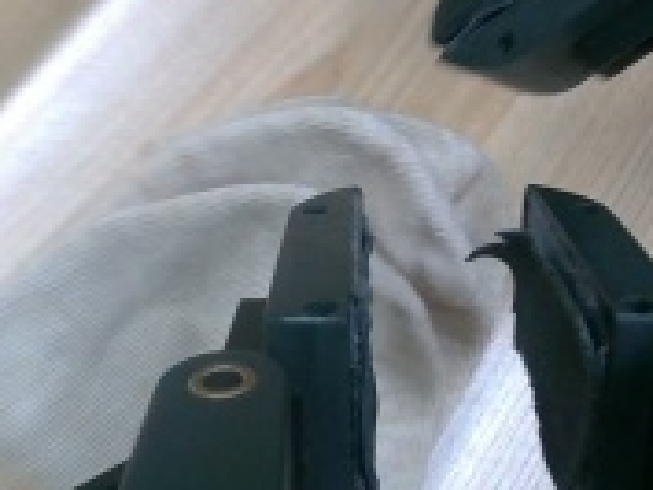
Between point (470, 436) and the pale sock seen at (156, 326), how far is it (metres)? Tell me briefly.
About 0.072 m apart.

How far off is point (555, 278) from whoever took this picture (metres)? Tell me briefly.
0.080 m, roughly.

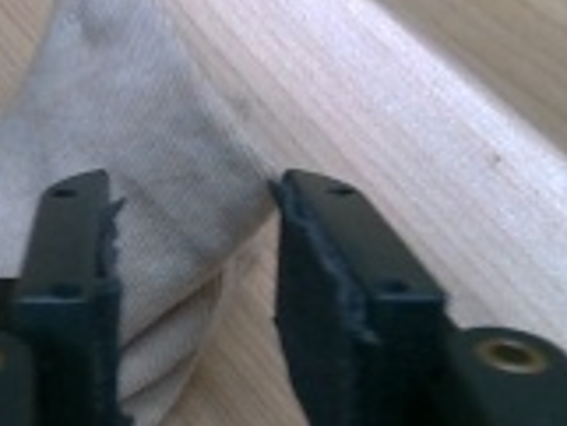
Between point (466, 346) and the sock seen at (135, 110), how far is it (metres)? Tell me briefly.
About 0.046 m apart.

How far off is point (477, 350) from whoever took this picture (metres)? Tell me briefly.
0.070 m, roughly.

